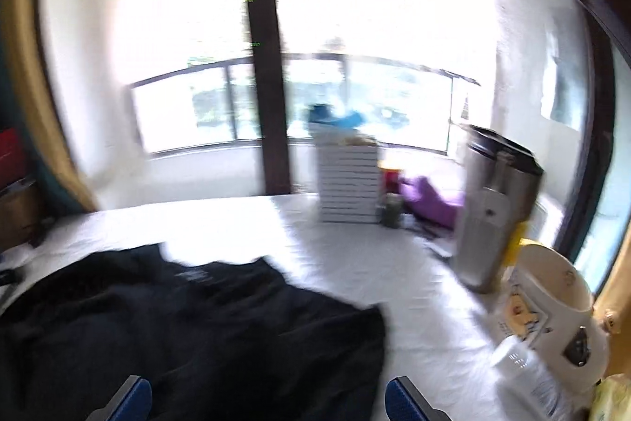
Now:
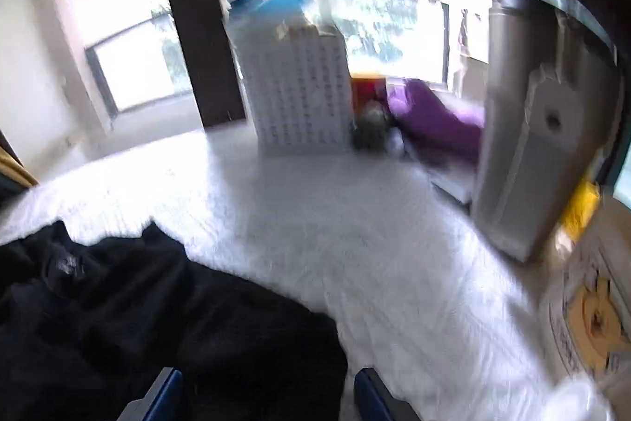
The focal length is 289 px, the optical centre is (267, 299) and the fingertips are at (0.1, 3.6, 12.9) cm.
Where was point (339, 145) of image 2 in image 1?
[371, 218]
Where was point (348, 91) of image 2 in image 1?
[379, 182]
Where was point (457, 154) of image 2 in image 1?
[443, 227]
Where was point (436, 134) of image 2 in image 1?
[431, 216]
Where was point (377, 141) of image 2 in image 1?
[396, 218]
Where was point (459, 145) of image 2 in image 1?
[444, 222]
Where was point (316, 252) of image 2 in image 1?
[362, 284]
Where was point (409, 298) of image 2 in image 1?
[413, 308]
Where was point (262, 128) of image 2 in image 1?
[322, 203]
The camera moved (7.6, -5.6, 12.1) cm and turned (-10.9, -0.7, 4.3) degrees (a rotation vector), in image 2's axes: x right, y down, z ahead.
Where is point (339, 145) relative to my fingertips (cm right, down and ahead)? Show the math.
In image 1: (371, 218)
Lens distortion: too large to triangulate
Depth ≈ 23.9 cm
Right of the camera ≈ 6.7 cm
Down from the camera ≈ -14.5 cm
From the fingertips = (right, down, depth) − fingertips = (6.7, -14.5, 23.9) − (0.1, 3.6, 12.9) = (6.6, -18.1, 11.0) cm
Is that point where the fingertips would close? no
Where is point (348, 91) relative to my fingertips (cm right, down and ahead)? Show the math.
In image 1: (379, 182)
Lens distortion: too large to triangulate
Depth ≈ 19.7 cm
Right of the camera ≈ 7.0 cm
Down from the camera ≈ -18.2 cm
From the fingertips = (right, down, depth) − fingertips = (7.0, -18.2, 19.7) − (0.1, 3.6, 12.9) = (6.9, -21.8, 6.8) cm
Is that point where the fingertips would close? no
